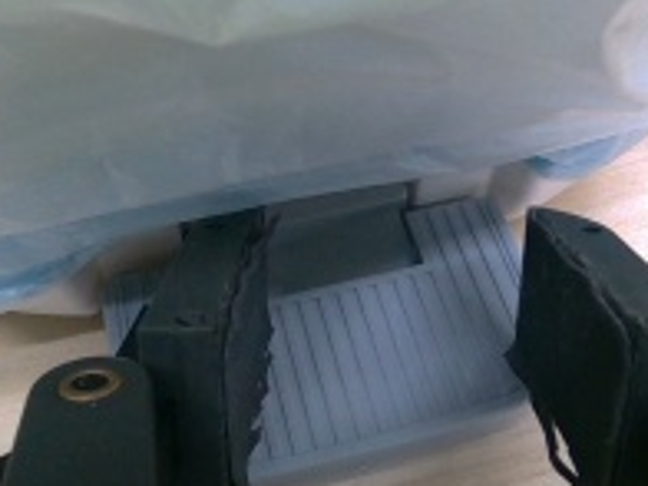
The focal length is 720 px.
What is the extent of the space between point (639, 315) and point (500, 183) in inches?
2.03

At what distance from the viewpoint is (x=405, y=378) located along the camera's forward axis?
0.102 meters

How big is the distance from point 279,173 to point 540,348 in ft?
0.136

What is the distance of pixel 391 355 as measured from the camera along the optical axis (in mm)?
103

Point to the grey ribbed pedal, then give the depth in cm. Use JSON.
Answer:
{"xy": [381, 348], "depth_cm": 10.4}

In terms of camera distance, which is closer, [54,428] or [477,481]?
[54,428]

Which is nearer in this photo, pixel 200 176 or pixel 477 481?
pixel 200 176

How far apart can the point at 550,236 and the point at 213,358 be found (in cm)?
4.6

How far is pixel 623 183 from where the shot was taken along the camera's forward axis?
0.146m

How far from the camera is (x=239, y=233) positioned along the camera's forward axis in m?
0.091

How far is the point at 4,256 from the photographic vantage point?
82 millimetres

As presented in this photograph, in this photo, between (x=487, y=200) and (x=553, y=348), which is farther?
(x=487, y=200)

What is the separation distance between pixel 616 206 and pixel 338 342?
0.235ft

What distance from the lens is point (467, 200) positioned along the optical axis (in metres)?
0.120

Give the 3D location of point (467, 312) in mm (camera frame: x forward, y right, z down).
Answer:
(106, 21, 10)

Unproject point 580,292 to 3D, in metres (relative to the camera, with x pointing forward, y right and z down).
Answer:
(0.079, 0.028, 0.005)

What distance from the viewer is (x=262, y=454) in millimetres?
98

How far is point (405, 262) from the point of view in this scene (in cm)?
11.1
